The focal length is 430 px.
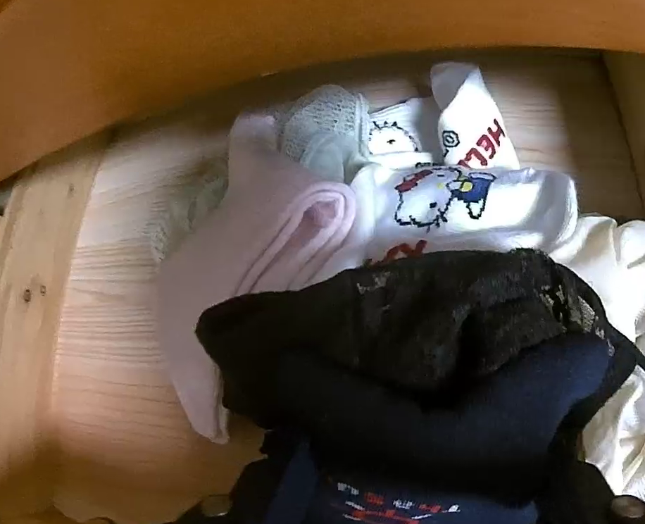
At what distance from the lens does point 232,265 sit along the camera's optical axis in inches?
5.89

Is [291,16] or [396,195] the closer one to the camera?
[291,16]

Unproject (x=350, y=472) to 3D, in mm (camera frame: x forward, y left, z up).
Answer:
(98, -5, -51)

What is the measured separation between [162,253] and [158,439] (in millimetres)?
98

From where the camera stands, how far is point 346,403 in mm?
97

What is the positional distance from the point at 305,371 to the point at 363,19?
85mm

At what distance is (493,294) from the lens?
0.322 feet

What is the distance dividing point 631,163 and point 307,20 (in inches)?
6.36

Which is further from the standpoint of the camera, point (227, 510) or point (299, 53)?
point (299, 53)

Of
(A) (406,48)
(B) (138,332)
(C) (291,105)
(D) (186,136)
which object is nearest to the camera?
(A) (406,48)

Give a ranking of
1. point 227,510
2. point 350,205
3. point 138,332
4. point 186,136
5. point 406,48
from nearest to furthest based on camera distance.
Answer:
point 227,510 < point 406,48 < point 350,205 < point 138,332 < point 186,136

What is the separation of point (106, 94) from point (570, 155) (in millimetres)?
193

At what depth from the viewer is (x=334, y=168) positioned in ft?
0.577

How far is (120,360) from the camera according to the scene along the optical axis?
0.226 metres

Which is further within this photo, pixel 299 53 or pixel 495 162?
pixel 495 162

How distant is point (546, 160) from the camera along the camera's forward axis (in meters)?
0.179

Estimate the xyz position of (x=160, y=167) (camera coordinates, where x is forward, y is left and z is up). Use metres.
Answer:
(0.267, 0.108, 0.063)

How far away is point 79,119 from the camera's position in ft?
0.420

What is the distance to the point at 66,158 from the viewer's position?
263 mm

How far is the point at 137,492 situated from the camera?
19.5cm

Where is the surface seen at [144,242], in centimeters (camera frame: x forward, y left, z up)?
(24.8, 10.9, 1.4)

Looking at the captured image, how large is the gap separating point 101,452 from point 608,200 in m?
0.297

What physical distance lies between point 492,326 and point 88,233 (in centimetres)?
27.8
